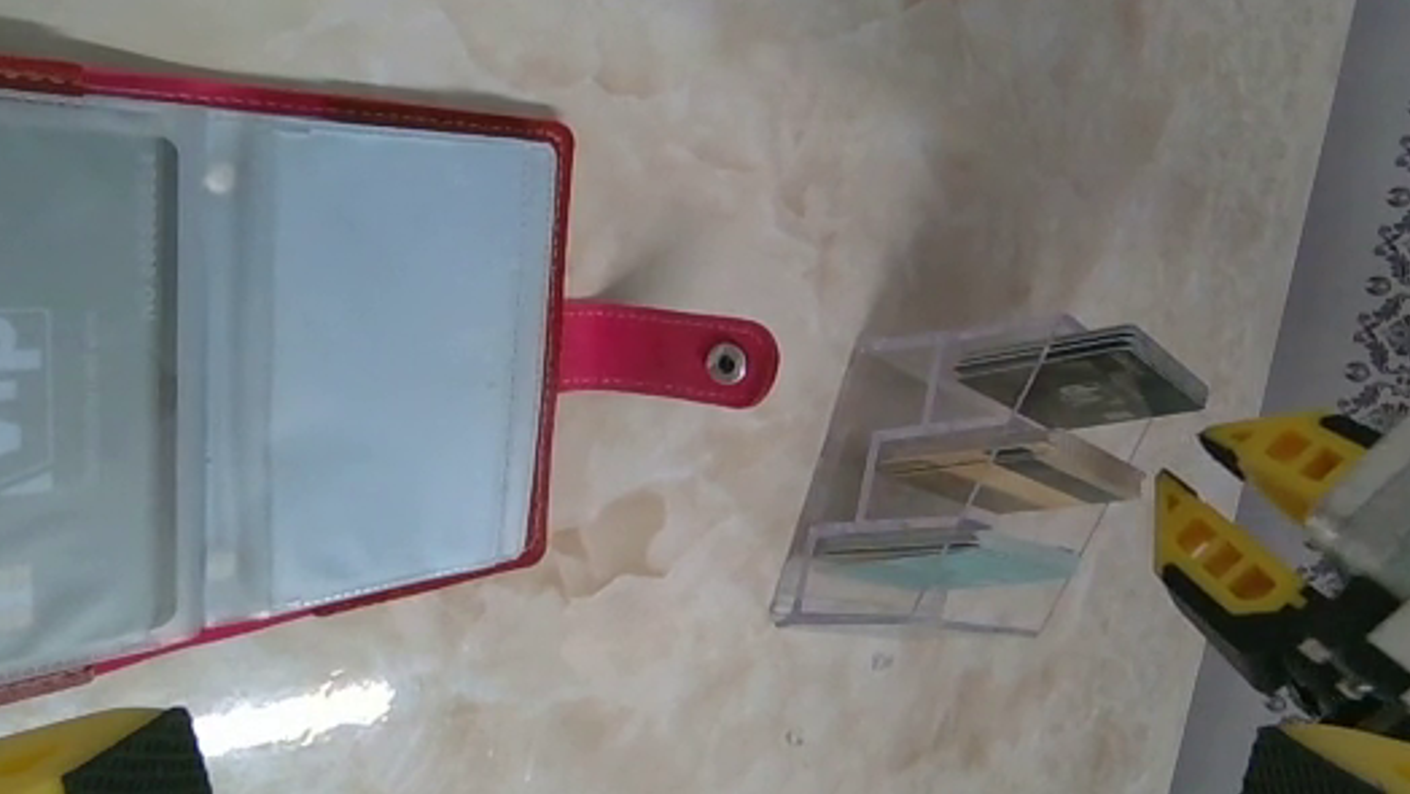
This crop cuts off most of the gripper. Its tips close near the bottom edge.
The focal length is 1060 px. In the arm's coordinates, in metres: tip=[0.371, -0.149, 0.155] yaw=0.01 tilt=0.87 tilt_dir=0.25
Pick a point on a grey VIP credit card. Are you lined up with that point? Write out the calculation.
Grey VIP credit card: at (6, 429)
Where the gripper would land, going straight down: (136, 447)
Offset right in the image ~ -0.018 m
Offset up in the image ~ 0.008 m
Image right, in the arm's axes = (cos(yaw), sin(yaw)) = (cos(0.01), sin(0.01)) = (1.000, 0.010)
Image up, in the arm's axes = (-sin(yaw), cos(yaw)) = (-0.010, 1.000)
Move = offset right * image right + offset up * image up = -0.018 * (1.000, 0.010) + 0.008 * (-0.010, 1.000) = (-0.018, 0.008) m
Goal = tip + move = (0.371, -0.149) + (-0.018, 0.008) = (0.353, -0.141) m
Length of the move = sqrt((-0.018)**2 + 0.008**2) = 0.01970 m
Lined up (within 0.02 m)? 0.01970 < 0.02, so yes
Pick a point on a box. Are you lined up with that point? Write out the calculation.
Box: at (988, 483)
Where the gripper would land, going straight down: (136, 447)
Offset right in the image ~ 0.218 m
Offset up in the image ~ -0.057 m
Image right, in the arm's axes = (cos(yaw), sin(yaw)) = (cos(0.01), sin(0.01)) = (1.000, 0.010)
Image up, in the arm's axes = (-sin(yaw), cos(yaw)) = (-0.010, 1.000)
Move = offset right * image right + offset up * image up = 0.218 * (1.000, 0.010) + (-0.057) * (-0.010, 1.000) = (0.219, -0.055) m
Goal = tip + move = (0.371, -0.149) + (0.219, -0.055) = (0.590, -0.204) m
Length of the move = sqrt(0.219**2 + (-0.055)**2) = 0.226 m
Lined up (within 0.02 m)? 0.226 >= 0.02, so no
